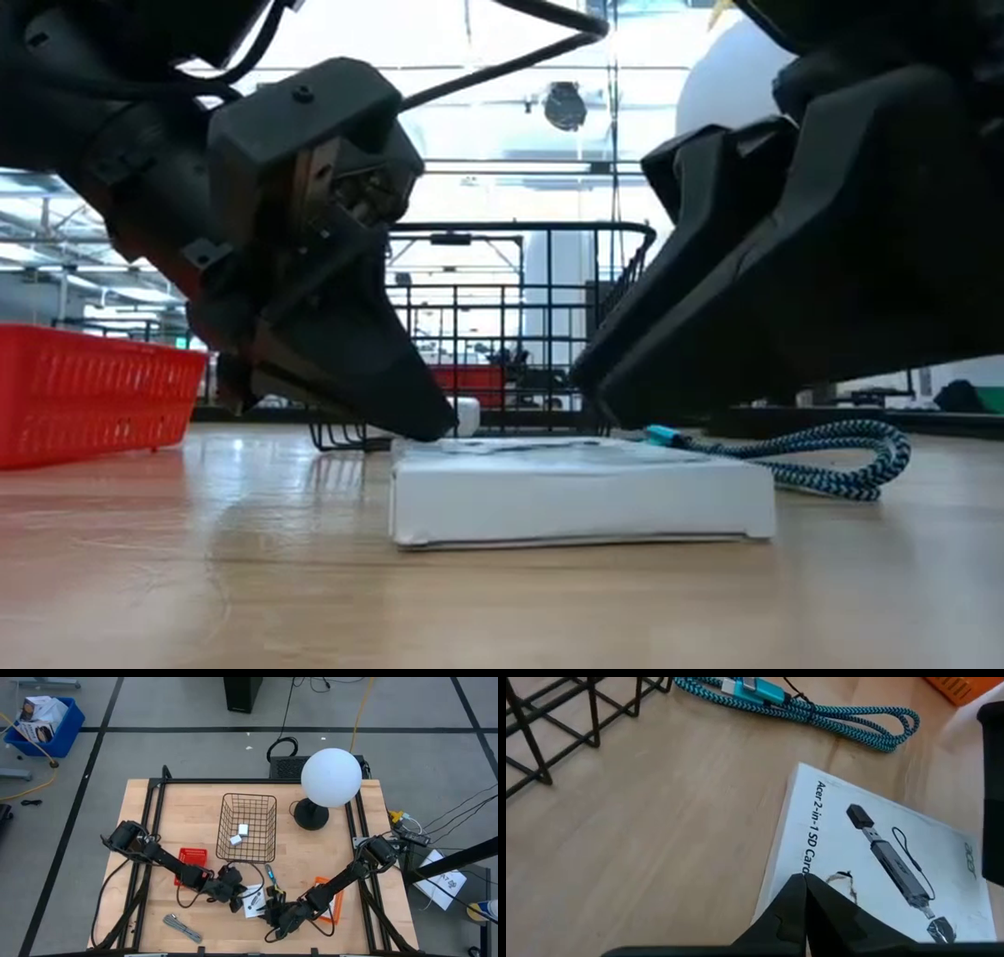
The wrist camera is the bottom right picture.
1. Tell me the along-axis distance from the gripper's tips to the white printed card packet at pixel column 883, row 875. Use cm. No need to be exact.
1 cm
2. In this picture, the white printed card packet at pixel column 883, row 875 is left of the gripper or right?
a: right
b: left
a
